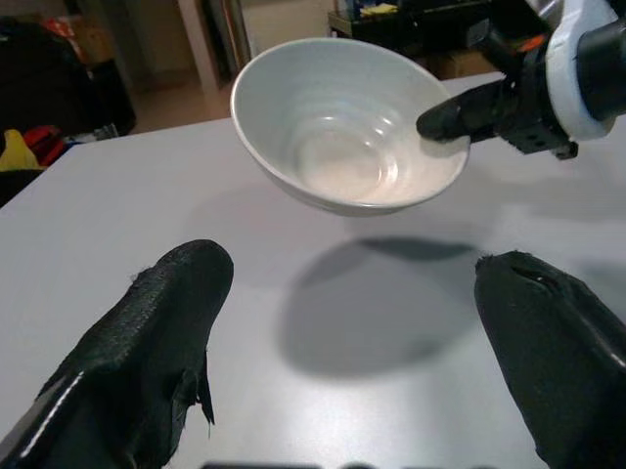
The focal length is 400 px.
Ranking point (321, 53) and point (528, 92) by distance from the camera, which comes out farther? point (321, 53)
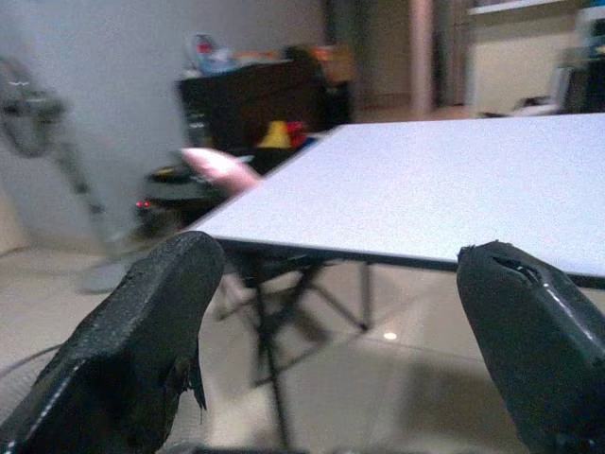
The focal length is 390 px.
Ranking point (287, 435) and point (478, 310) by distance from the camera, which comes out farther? point (287, 435)
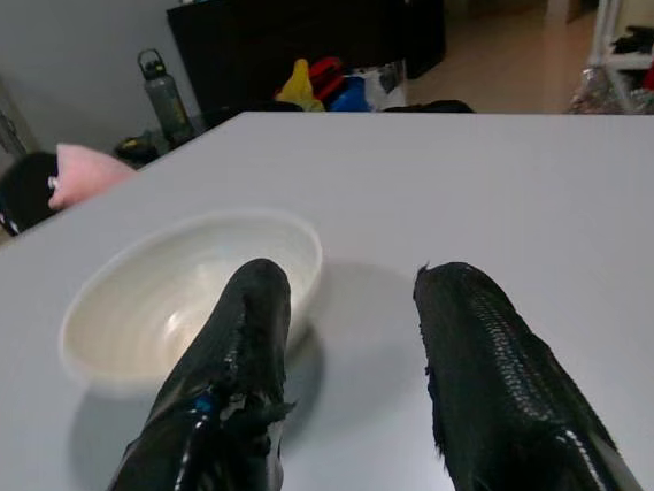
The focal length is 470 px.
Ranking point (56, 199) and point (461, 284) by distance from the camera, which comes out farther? point (56, 199)
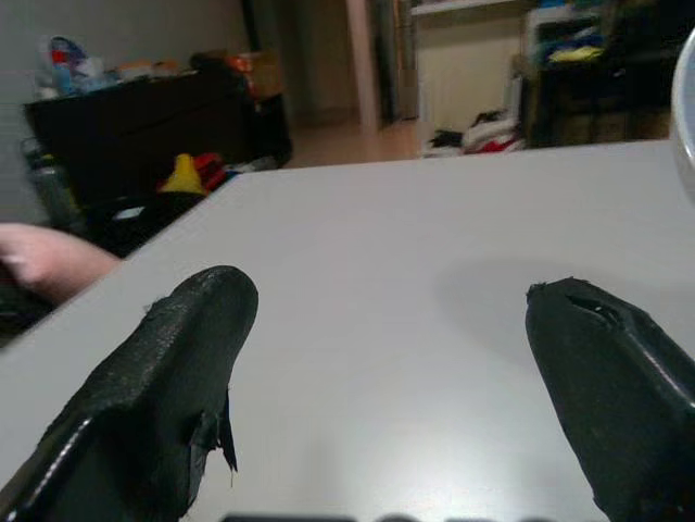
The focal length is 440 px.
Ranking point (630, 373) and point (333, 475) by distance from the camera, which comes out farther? point (333, 475)
